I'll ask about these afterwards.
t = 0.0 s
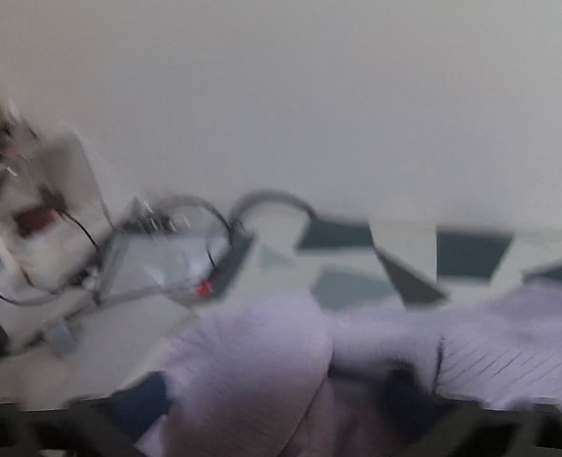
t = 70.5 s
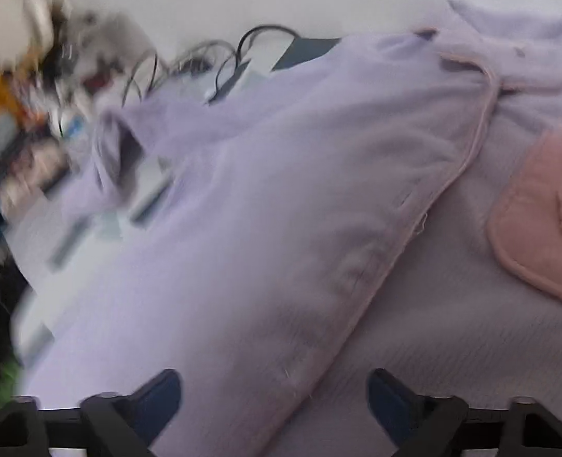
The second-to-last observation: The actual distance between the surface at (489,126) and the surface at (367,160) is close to 6 inches.
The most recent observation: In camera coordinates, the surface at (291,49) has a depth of 22 inches.
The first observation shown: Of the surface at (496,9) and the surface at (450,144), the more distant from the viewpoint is the surface at (450,144).
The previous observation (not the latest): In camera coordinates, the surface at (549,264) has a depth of 15 inches.
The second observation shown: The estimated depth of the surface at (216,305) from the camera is 10 inches.
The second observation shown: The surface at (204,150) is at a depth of 17 inches.
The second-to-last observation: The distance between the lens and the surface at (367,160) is 19 inches.
